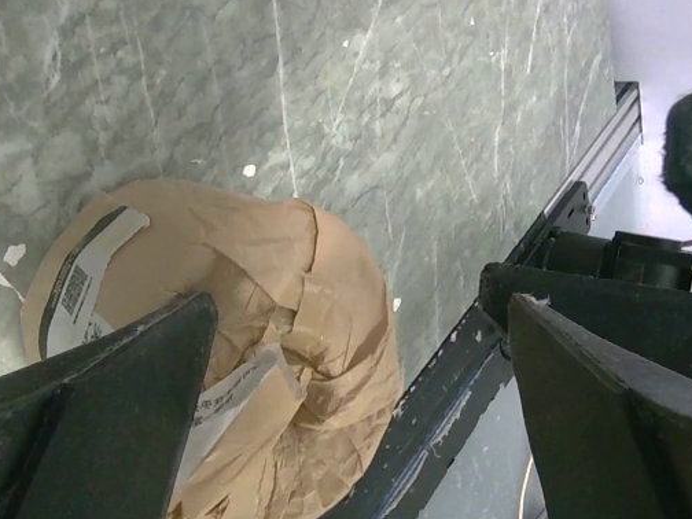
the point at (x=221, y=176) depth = 0.272 meters
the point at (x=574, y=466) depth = 0.105 meters
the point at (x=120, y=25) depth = 0.225 meters
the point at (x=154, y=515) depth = 0.111 meters
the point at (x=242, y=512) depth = 0.164 meters
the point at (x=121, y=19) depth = 0.224 meters
